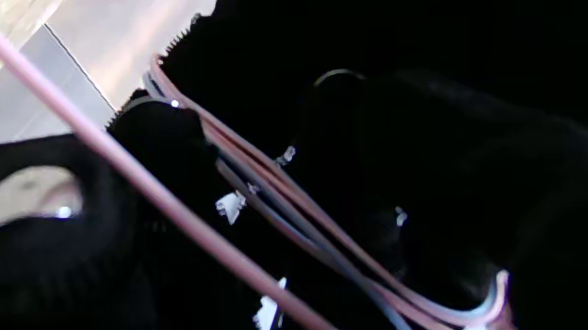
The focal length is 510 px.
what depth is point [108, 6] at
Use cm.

About 56.4 cm.

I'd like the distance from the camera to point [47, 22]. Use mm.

The depth is 504 mm.

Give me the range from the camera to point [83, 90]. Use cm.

51.0 cm from the camera.

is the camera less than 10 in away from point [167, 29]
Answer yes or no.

no

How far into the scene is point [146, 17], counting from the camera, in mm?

Looks like 590 mm.

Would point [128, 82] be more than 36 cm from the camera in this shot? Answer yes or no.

yes

